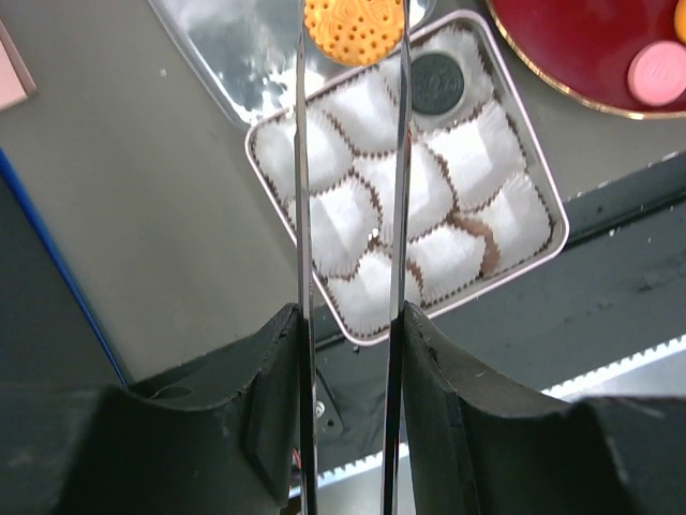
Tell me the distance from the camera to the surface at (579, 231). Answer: About 36.9 cm
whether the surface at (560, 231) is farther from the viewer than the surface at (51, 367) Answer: No
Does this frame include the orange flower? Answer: No
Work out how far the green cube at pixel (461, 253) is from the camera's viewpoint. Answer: I can't spot any green cube.
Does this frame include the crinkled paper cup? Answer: Yes
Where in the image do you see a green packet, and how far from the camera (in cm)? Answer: No green packet in view, so I can't say.
